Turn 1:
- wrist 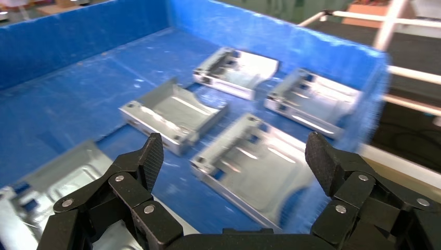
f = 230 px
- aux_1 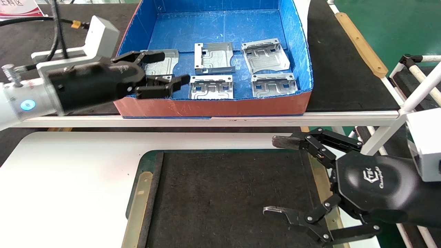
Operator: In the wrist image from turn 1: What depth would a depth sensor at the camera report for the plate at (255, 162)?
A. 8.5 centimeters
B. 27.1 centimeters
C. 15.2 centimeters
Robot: B
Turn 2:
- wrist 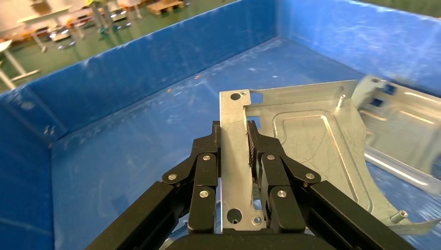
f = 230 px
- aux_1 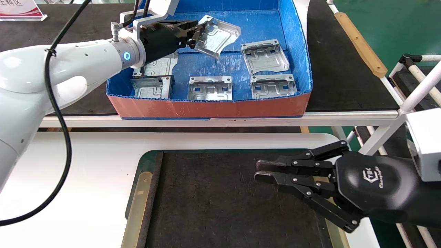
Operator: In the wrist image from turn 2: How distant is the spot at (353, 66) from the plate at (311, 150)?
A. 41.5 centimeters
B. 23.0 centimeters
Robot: B
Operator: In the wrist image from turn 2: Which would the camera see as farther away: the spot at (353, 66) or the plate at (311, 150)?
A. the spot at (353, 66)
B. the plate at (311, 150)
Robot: A
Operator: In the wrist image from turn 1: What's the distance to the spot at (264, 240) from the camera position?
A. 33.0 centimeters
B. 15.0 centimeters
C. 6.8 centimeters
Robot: C
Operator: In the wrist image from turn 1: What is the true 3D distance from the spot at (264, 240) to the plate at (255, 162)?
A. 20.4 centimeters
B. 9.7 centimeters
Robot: A
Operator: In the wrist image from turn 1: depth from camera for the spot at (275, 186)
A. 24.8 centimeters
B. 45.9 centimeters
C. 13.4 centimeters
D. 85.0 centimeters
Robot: A
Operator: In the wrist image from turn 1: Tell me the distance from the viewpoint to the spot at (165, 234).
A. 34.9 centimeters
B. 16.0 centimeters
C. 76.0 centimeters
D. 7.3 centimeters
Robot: D
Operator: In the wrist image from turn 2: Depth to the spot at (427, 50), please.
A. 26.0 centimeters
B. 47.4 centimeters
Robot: A
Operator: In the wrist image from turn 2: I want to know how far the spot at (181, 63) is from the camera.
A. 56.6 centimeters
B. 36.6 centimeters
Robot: B
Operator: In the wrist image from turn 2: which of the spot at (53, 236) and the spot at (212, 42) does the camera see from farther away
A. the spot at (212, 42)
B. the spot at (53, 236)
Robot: A
